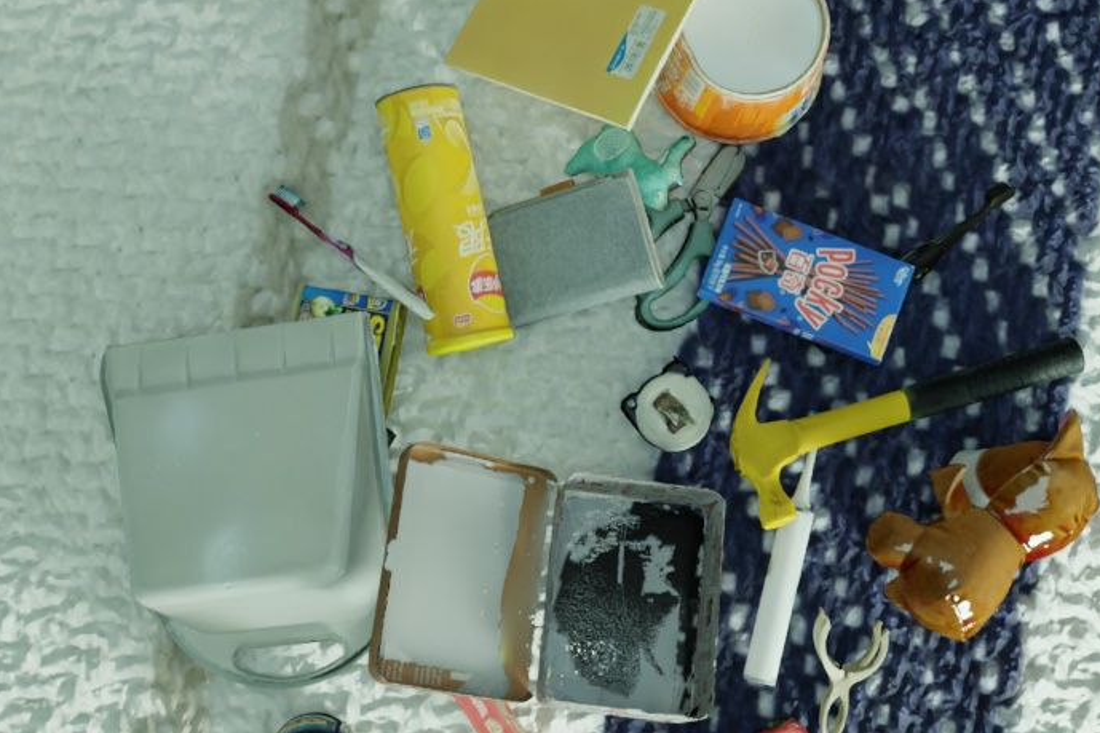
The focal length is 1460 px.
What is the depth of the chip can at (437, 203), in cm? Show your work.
Opposite edges: (413, 87), (472, 350)
Physical span parallel to the image plane ≈ 21.7 cm
Apparent span = √((472 − 413)² + (350 − 87)²) = 270 px
Depth = focal length × physical span ÷ apparent span = 1460 × 21.7 ÷ 270 = 117.3 cm
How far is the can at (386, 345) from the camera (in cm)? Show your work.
Opposite edges: (403, 307), (384, 417)
Physical span parallel to the image plane ≈ 8.9 cm
Apparent span = √((403 − 384)² + (417 − 307)²) = 112 px
Depth = focal length × physical span ÷ apparent span = 1460 × 8.9 ÷ 112 = 116.0 cm
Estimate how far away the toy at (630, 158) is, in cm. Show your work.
Opposite edges: (583, 142), (681, 183)
Physical span parallel to the image plane ≈ 8.8 cm
Apparent span = √((681 − 583)² + (183 − 142)²) = 106 px
Depth = focal length × physical span ÷ apparent span = 1460 × 8.8 ÷ 106 = 121.2 cm
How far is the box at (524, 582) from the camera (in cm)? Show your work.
Opposite edges: (382, 559), (717, 611)
Physical span parallel to the image plane ≈ 25.7 cm
Apparent span = √((717 − 382)² + (611 − 559)²) = 339 px
Depth = focal length × physical span ÷ apparent span = 1460 × 25.7 ÷ 339 = 110.7 cm
